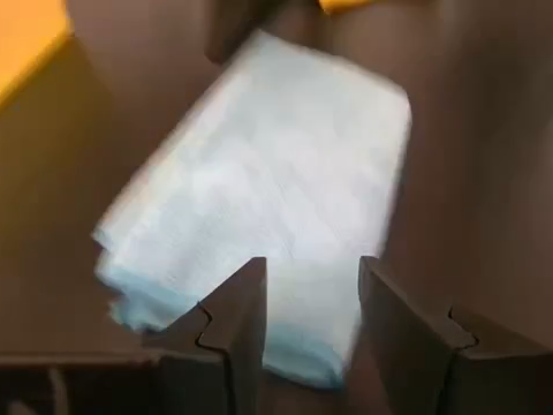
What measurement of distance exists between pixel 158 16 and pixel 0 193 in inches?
7.08

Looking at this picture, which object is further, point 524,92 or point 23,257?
point 524,92

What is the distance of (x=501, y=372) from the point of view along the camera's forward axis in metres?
0.048

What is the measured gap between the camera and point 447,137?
0.716ft

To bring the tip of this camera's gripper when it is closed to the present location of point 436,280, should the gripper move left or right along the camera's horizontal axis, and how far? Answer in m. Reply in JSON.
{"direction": "right", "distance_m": 0.061}

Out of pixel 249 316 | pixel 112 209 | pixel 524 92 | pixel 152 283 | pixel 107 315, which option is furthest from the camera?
pixel 524 92

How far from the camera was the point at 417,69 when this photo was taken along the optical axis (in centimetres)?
25.4

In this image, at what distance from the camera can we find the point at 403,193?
0.640 ft

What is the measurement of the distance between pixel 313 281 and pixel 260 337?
0.201ft

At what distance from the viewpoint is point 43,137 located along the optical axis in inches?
8.62

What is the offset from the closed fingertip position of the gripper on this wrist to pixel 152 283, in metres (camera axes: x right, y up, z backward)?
(-0.056, -0.007, -0.025)

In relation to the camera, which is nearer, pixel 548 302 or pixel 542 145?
pixel 548 302

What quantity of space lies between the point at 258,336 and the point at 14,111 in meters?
0.233

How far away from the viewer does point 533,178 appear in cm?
20.1

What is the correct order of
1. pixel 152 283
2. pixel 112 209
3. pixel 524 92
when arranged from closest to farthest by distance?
pixel 152 283
pixel 112 209
pixel 524 92

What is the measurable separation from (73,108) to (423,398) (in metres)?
0.246

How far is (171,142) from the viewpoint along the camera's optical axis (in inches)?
8.51

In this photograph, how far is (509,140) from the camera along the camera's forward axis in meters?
0.217

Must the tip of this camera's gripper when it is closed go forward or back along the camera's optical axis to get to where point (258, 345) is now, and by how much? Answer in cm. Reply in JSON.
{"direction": "back", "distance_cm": 2.3}

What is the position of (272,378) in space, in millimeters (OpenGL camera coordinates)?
(-2, -67, -144)

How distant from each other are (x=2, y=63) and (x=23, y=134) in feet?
0.162

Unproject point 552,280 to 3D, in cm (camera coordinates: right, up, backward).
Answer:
(12.6, -3.3, -16.7)

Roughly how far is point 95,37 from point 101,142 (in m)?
0.112

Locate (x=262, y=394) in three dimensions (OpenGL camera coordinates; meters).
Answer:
(-0.005, -0.071, -0.141)

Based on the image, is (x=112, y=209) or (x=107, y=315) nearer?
(x=107, y=315)

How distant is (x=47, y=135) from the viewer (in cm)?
22.0

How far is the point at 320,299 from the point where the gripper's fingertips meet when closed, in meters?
0.039
